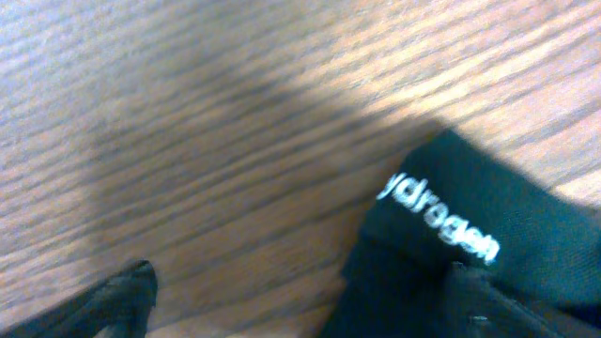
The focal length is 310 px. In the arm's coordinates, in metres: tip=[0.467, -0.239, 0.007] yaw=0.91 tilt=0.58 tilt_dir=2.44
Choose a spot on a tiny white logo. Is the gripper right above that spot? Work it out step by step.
Tiny white logo: pixel (457, 235)
Going straight down, the gripper lands at: (299, 268)
Gap right in the image ≈ 0.050 m
Gap up in the image ≈ 0.014 m
Image right, in the arm's axes = (cos(yaw), sin(yaw)) = (cos(0.91), sin(0.91)) = (0.614, 0.790)
Image up, in the arm's axes = (-sin(yaw), cos(yaw)) = (-0.790, 0.614)
Move = gap right × image right + gap up × image up = 0.050 × (0.614, 0.790) + 0.014 × (-0.790, 0.614) = (0.020, 0.048) m
Target = tip + move = (0.467, -0.239) + (0.020, 0.048) = (0.487, -0.191) m
Length of the move = √(0.020² + 0.048²) = 0.052 m
Lined up (within 0.02 m)? 0.052 ≥ 0.02, so no
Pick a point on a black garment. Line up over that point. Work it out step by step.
Black garment: pixel (531, 243)
Going straight down, the gripper lands at: (299, 268)
Gap right in the image ≈ 0.077 m
Gap up in the image ≈ 0.010 m
Image right, in the arm's axes = (cos(yaw), sin(yaw)) = (cos(0.91), sin(0.91)) = (0.614, 0.790)
Image up, in the arm's axes = (-sin(yaw), cos(yaw)) = (-0.790, 0.614)
Move = gap right × image right + gap up × image up = 0.077 × (0.614, 0.790) + 0.010 × (-0.790, 0.614) = (0.039, 0.067) m
Target = tip + move = (0.467, -0.239) + (0.039, 0.067) = (0.506, -0.172) m
Length of the move = √(0.039² + 0.067²) = 0.078 m
Lined up already (within 0.02 m)? 0.078 ≥ 0.02, so no
